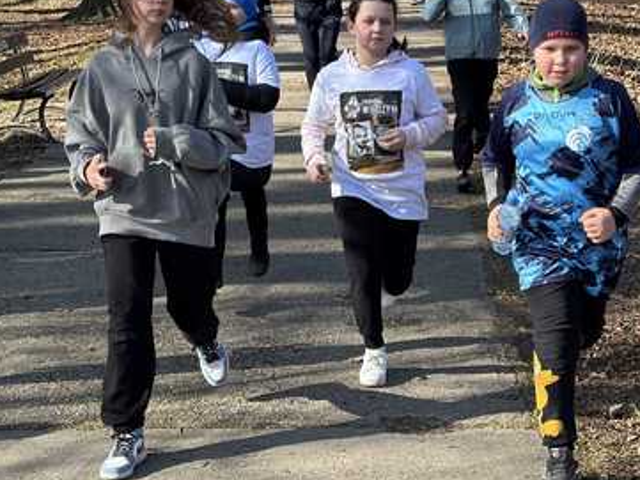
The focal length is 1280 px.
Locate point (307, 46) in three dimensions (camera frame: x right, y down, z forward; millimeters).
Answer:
(-110, -1721, 11348)

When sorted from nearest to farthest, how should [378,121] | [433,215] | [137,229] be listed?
[137,229] → [378,121] → [433,215]

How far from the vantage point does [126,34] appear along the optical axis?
4568mm

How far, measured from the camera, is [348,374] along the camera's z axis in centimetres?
558

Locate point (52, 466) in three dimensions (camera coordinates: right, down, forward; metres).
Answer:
(-0.97, 0.82, 4.62)

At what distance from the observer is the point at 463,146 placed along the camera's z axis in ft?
30.4

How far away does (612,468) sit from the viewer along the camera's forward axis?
14.9ft

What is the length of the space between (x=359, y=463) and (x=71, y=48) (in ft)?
49.0

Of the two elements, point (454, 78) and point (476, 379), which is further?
point (454, 78)

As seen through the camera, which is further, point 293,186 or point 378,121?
point 293,186

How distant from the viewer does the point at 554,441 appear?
4290 millimetres

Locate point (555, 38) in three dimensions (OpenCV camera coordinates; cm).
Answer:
(77, -66, 416)

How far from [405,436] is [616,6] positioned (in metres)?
23.3

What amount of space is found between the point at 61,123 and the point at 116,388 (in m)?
8.47

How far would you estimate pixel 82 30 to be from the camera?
21.2 metres

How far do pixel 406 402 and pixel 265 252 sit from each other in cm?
207

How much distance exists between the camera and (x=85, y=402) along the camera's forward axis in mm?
5265

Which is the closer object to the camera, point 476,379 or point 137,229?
point 137,229

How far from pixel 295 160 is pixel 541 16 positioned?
6101 mm

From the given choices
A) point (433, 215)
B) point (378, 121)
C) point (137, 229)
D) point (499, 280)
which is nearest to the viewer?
point (137, 229)

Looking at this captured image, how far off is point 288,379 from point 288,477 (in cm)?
105

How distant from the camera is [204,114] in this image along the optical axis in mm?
4520

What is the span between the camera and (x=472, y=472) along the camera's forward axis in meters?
4.53
